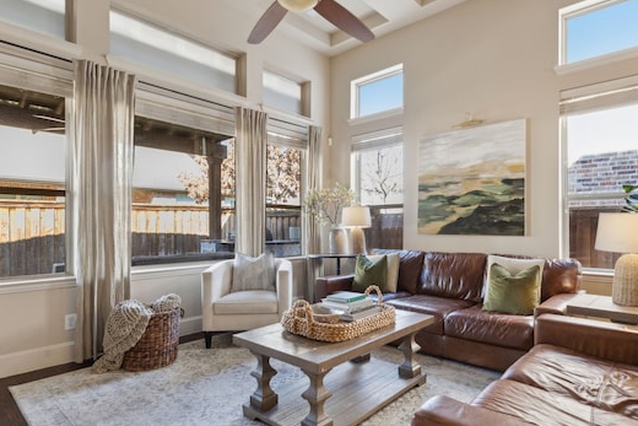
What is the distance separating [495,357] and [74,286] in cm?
347

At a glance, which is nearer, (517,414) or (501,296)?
(517,414)

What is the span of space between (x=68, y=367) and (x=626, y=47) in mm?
5421

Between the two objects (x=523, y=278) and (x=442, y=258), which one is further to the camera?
(x=442, y=258)

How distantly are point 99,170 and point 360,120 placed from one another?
125 inches

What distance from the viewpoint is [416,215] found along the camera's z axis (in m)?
4.54

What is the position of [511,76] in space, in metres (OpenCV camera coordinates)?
(1.99, -1.40, 3.84)

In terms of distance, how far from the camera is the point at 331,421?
1.98 m

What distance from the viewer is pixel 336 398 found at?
231 cm

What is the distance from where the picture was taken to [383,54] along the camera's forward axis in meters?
4.98

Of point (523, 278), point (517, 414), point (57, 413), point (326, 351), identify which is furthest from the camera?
point (523, 278)

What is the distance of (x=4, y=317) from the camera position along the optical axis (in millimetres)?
2985

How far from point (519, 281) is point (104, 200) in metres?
3.58

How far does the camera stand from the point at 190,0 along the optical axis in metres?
4.09

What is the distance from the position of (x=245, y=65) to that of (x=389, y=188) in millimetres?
2320

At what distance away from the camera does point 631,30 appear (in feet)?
10.6

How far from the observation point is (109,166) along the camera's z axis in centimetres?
341

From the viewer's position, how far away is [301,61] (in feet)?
17.1

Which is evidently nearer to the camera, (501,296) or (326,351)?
(326,351)

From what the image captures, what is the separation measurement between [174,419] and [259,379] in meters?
0.57

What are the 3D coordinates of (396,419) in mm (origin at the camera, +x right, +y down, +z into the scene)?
(463, 1218, 2170)

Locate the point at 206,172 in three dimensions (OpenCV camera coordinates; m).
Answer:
(-1.26, -0.46, 4.36)

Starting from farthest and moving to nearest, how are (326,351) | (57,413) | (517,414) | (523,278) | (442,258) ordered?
(442,258)
(523,278)
(57,413)
(326,351)
(517,414)
